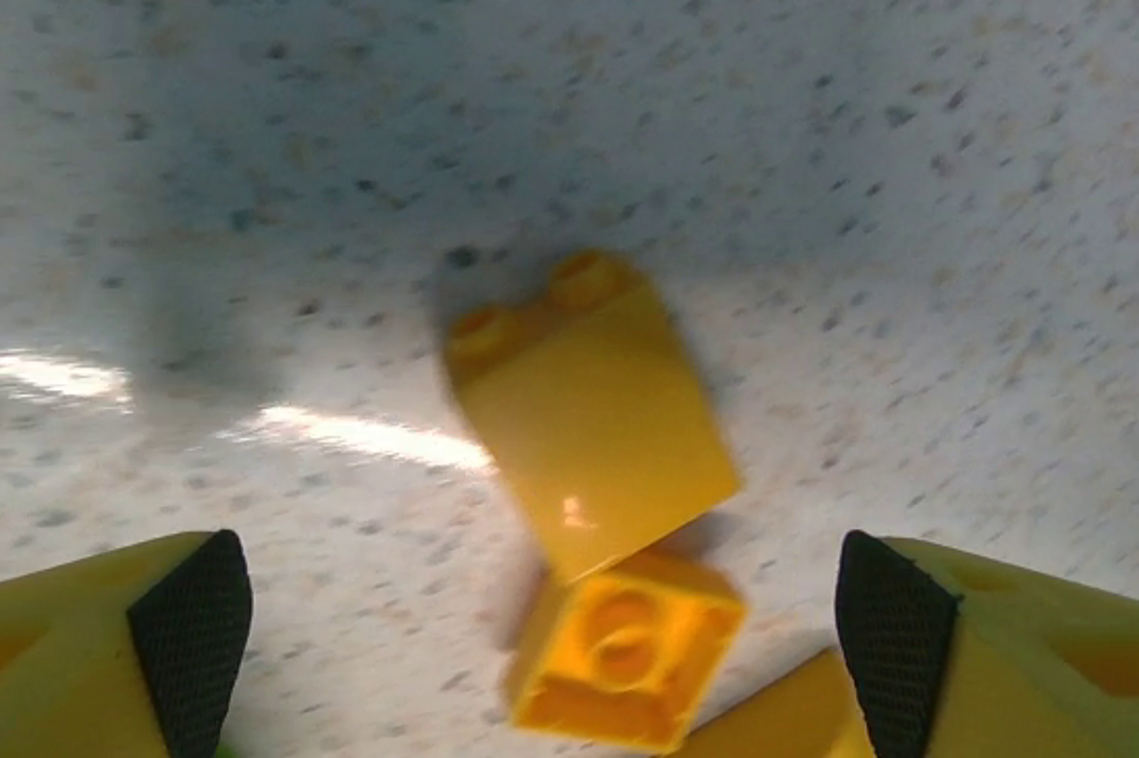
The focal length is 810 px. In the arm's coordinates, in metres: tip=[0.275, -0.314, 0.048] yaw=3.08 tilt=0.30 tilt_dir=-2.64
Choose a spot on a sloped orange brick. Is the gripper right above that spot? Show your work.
Sloped orange brick: pixel (585, 416)
Spot straight below the gripper: (506, 481)
Error right in the picture ~ 0.011 m
Error up in the picture ~ 0.009 m
Picture right, in the arm's axes = (cos(yaw), sin(yaw)) = (cos(3.08), sin(3.08)) = (-0.998, 0.062)
Picture up, in the arm's axes = (-sin(yaw), cos(yaw)) = (-0.062, -0.998)
Move = error right * picture right + error up * picture up = 0.011 * (-0.998, 0.062) + 0.009 * (-0.062, -0.998) = (-0.012, -0.008) m
Target = tip + move = (0.275, -0.314) + (-0.012, -0.008) = (0.263, -0.322) m
Distance to move = sqrt((-0.012)**2 + (-0.008)**2) = 0.014 m
Lined up (within 0.02 m)? 0.014 < 0.02, so yes
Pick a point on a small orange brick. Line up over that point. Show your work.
Small orange brick: pixel (626, 657)
Spot straight below the gripper: (506, 481)
Error right in the picture ~ 0.022 m
Error up in the picture ~ -0.043 m
Picture right, in the arm's axes = (cos(yaw), sin(yaw)) = (cos(3.08), sin(3.08)) = (-0.998, 0.062)
Picture up, in the arm's axes = (-sin(yaw), cos(yaw)) = (-0.062, -0.998)
Move = error right * picture right + error up * picture up = 0.022 * (-0.998, 0.062) + (-0.043) * (-0.062, -0.998) = (-0.019, 0.044) m
Target = tip + move = (0.275, -0.314) + (-0.019, 0.044) = (0.256, -0.270) m
Distance to move = sqrt((-0.019)**2 + 0.044**2) = 0.048 m
Lined up before the move (within 0.02 m)? 0.048 >= 0.02, so no
